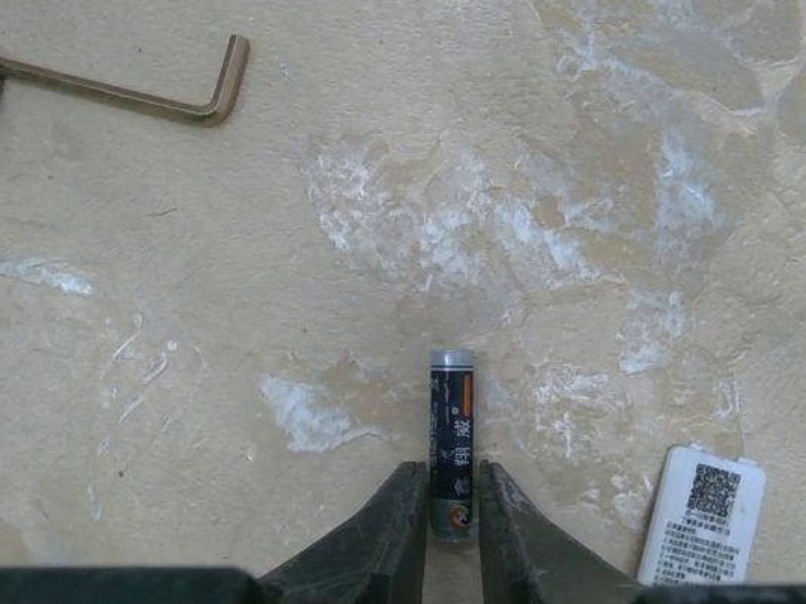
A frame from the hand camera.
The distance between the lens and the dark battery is 5.7 in.
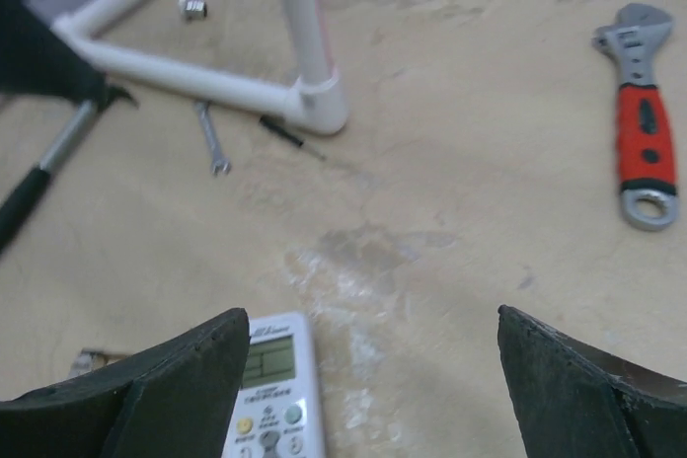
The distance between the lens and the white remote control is 8.2 in.
